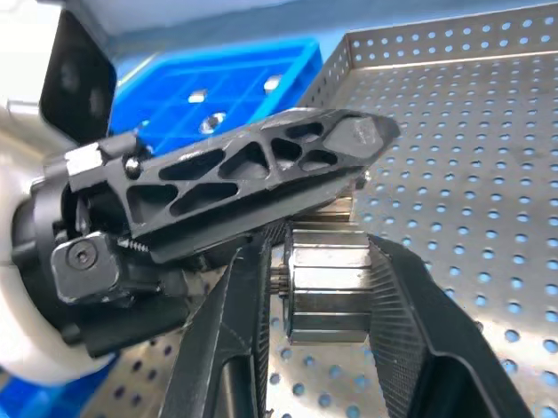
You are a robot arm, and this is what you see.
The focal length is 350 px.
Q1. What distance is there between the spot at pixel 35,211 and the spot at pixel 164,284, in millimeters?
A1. About 38 millimeters, straight-line.

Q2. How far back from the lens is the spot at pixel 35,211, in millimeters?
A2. The camera is 88 millimeters from the spot at pixel 35,211.

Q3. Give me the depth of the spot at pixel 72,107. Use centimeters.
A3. 10.8 centimeters from the camera.

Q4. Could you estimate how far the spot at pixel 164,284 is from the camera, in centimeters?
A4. Depth: 9.8 centimeters.

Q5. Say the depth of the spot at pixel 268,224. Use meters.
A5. Estimated at 0.095 meters.

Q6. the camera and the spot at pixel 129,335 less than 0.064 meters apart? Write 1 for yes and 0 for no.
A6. 0

